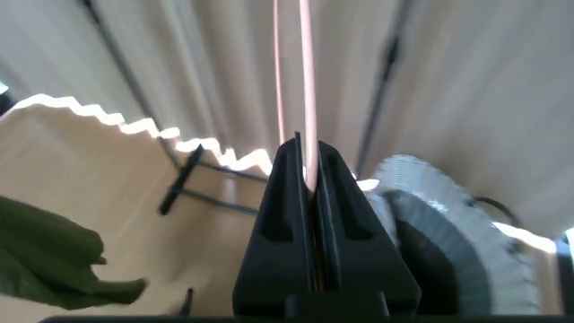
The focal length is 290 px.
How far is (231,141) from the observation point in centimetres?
132.1

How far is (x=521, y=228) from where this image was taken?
117.3 centimetres

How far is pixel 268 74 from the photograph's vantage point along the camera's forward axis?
3.073ft

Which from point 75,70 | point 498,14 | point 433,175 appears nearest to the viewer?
point 498,14

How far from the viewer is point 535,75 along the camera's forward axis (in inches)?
28.22

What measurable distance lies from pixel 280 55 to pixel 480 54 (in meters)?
0.517

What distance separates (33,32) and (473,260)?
162.2cm

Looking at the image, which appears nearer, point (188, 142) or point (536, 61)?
point (536, 61)

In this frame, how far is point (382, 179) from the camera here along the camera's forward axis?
0.937 m

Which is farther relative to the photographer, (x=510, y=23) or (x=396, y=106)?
(x=396, y=106)

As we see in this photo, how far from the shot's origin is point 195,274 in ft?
3.568

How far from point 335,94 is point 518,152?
0.630m

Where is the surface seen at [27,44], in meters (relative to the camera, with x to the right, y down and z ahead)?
(-0.987, -0.450, 1.102)

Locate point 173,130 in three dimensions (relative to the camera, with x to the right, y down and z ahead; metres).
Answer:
(-0.536, -0.152, 1.397)

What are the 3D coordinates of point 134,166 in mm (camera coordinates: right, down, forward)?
(-699, 20, 1350)

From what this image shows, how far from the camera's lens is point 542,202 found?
1.067 metres

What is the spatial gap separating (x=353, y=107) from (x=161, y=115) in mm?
844

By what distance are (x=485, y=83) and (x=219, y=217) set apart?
1.015 metres

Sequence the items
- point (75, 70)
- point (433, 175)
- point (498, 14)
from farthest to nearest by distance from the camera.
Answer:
point (75, 70)
point (433, 175)
point (498, 14)

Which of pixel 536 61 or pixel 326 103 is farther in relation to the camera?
pixel 326 103

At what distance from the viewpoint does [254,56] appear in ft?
2.957

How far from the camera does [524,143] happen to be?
0.912 m

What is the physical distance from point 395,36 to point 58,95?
1.505 m
